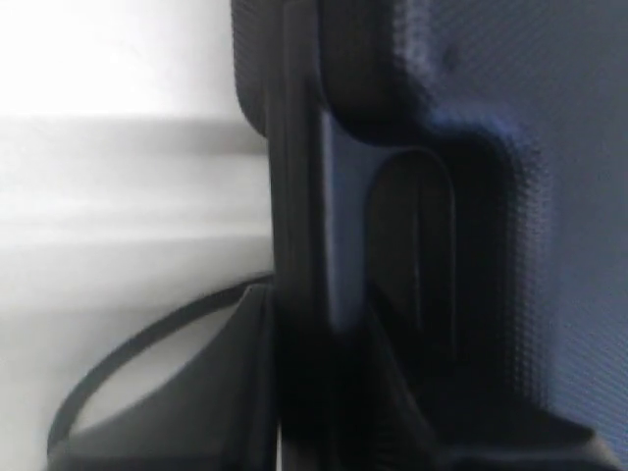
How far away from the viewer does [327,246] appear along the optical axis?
9.1cm

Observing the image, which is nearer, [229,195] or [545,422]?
[545,422]

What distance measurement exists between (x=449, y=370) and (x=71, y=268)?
148mm

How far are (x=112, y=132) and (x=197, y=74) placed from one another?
3.8cm

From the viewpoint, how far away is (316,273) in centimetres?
9.2

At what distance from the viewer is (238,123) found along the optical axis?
7.46 inches

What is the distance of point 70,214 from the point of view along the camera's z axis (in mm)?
175

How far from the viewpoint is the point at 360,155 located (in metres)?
0.092

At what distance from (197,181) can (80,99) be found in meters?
0.049

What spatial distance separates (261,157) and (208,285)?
0.055m

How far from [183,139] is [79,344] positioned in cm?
8.5

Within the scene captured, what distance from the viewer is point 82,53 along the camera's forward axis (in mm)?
172

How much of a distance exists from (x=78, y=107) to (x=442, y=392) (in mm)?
158

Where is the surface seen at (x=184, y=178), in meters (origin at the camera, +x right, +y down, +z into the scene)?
(-0.049, -0.014, 0.185)

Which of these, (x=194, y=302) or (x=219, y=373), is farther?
(x=194, y=302)

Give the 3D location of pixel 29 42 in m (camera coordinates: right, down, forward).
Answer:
(-0.097, -0.059, 0.167)

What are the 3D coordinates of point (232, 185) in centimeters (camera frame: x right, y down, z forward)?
(-3.2, -1.1, 19.1)

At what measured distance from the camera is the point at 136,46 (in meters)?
0.177

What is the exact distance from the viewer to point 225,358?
0.084 meters

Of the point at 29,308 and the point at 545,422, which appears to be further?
the point at 29,308

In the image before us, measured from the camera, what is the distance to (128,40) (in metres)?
0.176
